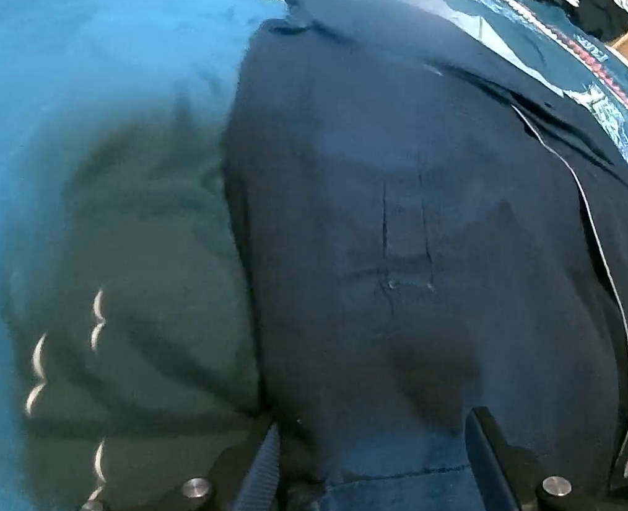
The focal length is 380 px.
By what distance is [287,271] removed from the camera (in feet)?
0.53

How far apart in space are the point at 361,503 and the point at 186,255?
0.12 meters

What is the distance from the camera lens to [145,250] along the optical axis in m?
0.15

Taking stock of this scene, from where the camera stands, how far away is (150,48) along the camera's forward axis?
234mm

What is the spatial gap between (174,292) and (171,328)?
15 mm

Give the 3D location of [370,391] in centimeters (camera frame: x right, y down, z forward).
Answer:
(2.0, 4.9, 13.2)

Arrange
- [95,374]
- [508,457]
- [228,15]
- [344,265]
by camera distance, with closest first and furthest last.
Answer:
[508,457]
[95,374]
[344,265]
[228,15]

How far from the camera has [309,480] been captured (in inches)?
4.39

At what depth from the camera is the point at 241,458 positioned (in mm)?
83

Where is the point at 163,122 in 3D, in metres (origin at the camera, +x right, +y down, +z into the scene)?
(-0.085, -0.076, 0.194)

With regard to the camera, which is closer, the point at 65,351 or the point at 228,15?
the point at 65,351

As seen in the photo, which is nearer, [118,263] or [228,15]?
[118,263]

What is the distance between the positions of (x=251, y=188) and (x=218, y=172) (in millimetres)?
22

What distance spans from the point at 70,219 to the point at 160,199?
0.145 feet

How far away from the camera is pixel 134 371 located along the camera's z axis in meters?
0.12

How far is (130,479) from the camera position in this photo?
104 millimetres

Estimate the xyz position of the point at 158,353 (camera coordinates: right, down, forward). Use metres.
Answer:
(-0.058, 0.033, 0.130)

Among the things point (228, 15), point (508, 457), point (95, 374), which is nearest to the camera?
point (508, 457)

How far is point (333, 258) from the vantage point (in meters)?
0.17

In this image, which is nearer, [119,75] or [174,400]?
[174,400]

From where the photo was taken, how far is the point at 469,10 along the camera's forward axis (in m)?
0.58

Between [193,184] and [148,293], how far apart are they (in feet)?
0.20

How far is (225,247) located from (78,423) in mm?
93
